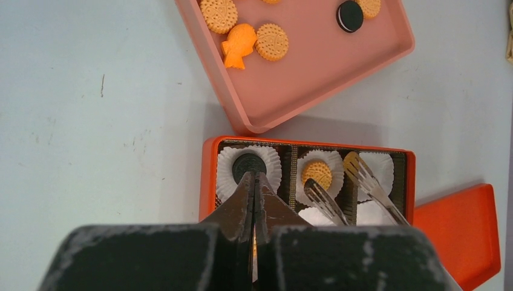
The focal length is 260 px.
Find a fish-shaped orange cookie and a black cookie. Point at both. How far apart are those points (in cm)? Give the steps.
Fish-shaped orange cookie: at (238, 45), depth ≈ 31.9 cm
Black cookie: at (248, 163), depth ≈ 33.6 cm
Gap across the image ≈ 14.6 cm
Depth gap = 33.6 - 31.9 = 1.7 cm
Straight-line distance = √(gap across the image² + depth gap²) = √(14.6² + 1.7²) = 14.7 cm
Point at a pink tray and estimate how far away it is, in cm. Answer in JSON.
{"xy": [266, 93], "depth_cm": 35.5}
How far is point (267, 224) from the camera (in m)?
0.077
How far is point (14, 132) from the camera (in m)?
0.256
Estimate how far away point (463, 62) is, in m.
0.549
